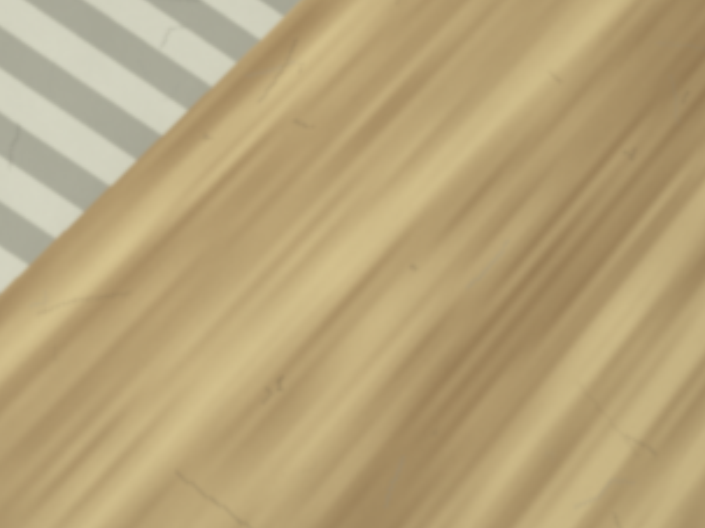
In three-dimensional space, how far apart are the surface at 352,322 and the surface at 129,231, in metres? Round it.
I'd say 0.05 metres.

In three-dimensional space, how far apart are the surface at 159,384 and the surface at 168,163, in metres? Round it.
I'd say 0.04 metres.

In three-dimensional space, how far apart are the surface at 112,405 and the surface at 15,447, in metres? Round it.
I'd say 0.02 metres.

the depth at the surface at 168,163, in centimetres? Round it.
Somewhere near 20 centimetres.

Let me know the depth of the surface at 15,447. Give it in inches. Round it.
That's 7 inches.

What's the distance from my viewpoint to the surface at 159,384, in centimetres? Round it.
It's roughly 19 centimetres from the lens.

